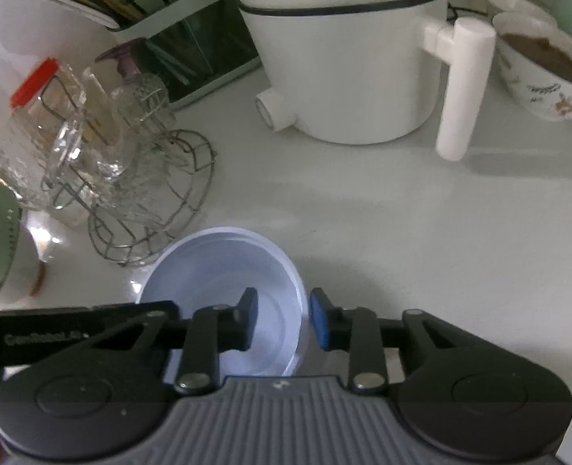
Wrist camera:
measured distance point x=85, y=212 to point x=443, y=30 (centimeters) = 40.0
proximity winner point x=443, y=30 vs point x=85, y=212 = point x=443, y=30
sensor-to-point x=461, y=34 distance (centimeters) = 11.2
